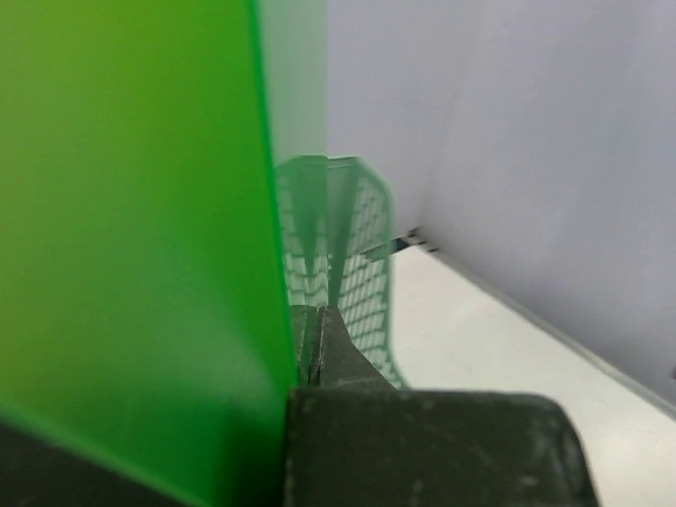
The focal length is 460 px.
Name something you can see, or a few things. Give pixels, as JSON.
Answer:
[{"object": "green folder", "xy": [119, 213]}]

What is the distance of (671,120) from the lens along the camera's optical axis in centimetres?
58.1

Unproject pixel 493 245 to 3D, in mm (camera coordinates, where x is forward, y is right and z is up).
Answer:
(831, 280, 13)

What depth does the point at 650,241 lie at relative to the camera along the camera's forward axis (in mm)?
637

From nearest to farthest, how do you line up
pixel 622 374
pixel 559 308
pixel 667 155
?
pixel 667 155 → pixel 622 374 → pixel 559 308

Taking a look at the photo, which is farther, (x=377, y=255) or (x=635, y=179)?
(x=635, y=179)

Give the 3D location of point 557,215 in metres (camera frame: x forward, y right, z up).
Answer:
(0.726, 0.347, 0.060)

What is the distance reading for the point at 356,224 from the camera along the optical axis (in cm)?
54.5

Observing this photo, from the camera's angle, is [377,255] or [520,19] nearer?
[377,255]

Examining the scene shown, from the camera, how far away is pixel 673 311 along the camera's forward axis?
0.640 metres

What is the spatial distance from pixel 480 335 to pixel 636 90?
0.393 metres

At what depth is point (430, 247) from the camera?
0.940 metres

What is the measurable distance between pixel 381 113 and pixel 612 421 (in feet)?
1.762

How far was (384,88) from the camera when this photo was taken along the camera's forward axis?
0.683 m

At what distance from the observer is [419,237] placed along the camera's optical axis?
94.8 cm

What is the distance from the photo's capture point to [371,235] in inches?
20.34

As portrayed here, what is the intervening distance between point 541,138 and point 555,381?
1.197ft

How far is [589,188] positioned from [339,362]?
70.3 cm
